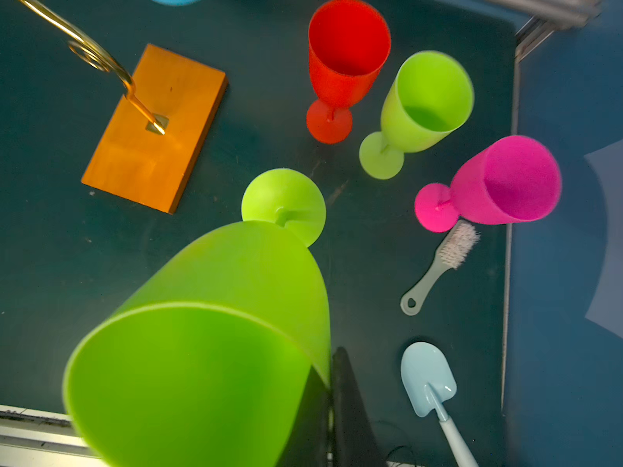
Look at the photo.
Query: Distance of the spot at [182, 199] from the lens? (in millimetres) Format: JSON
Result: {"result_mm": 391}
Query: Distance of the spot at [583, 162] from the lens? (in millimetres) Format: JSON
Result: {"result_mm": 360}
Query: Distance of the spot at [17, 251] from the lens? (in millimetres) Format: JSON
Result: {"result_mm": 372}
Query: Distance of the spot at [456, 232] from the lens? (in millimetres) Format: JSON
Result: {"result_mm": 403}
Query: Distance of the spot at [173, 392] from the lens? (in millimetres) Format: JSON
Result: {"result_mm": 106}
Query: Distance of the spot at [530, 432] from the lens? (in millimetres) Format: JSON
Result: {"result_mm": 387}
